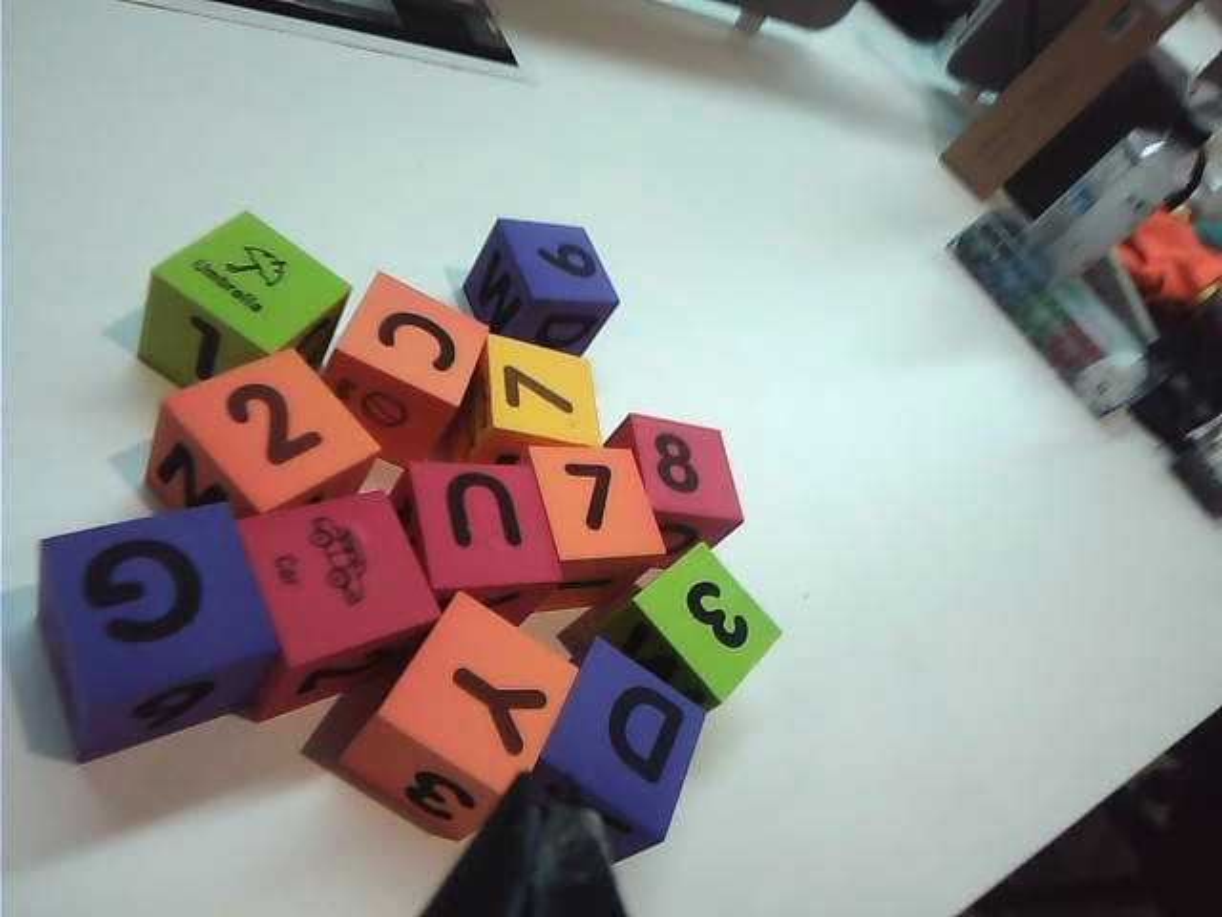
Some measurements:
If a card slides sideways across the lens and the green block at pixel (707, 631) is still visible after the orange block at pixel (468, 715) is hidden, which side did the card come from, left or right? left
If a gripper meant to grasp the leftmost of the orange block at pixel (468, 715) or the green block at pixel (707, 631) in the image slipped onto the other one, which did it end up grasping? the green block
